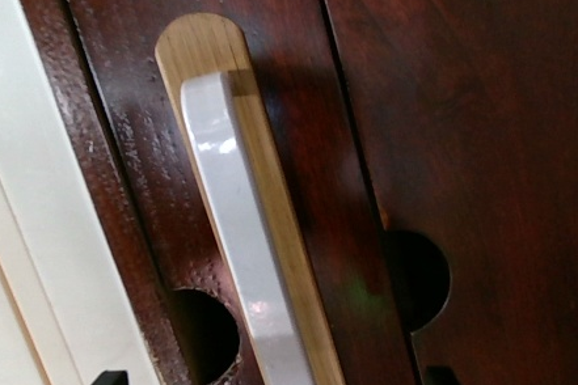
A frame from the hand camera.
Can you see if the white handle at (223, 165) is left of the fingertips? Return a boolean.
true

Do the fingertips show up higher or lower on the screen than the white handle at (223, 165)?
lower

